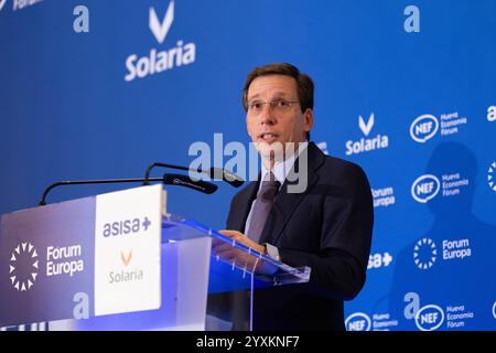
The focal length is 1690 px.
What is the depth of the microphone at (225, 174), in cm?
573.8
